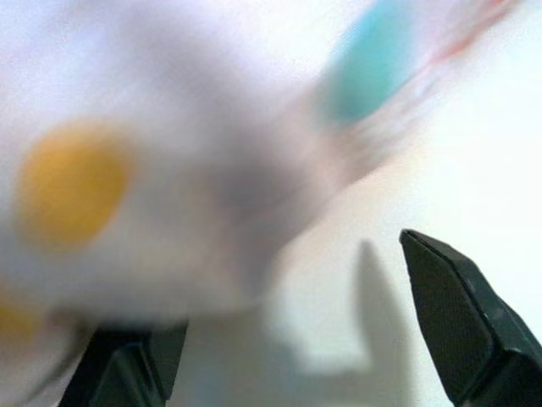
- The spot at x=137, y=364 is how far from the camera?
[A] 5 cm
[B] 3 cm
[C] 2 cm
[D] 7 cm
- D
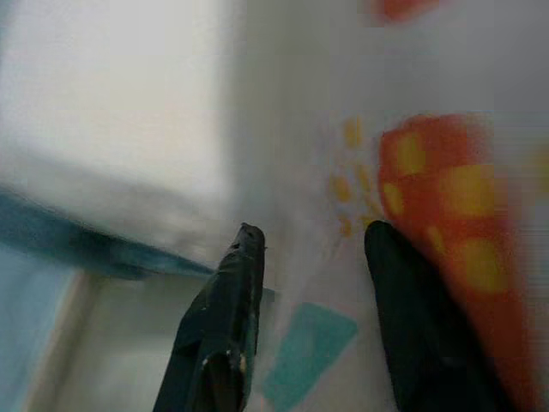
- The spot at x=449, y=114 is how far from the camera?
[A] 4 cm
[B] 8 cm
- B
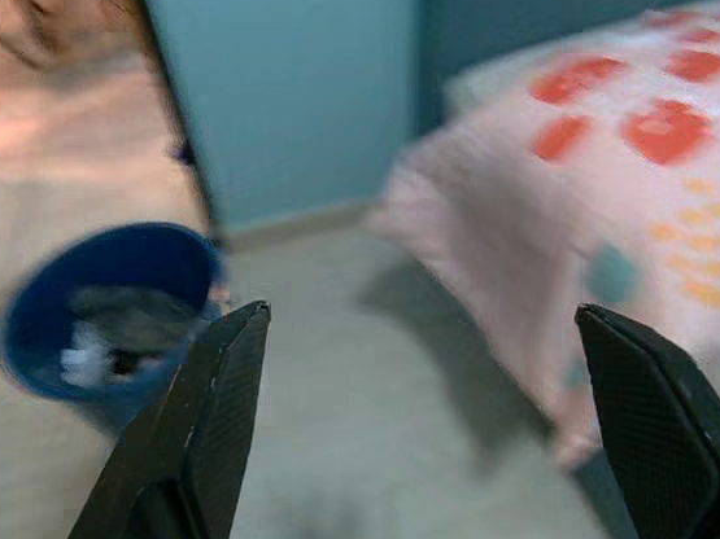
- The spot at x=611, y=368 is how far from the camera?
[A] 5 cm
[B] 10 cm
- B
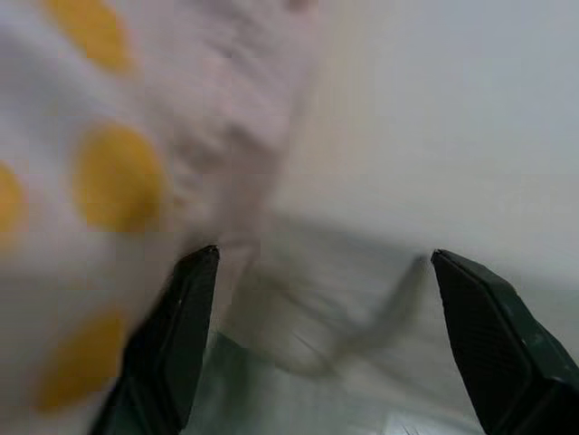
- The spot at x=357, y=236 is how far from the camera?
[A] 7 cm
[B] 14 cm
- B
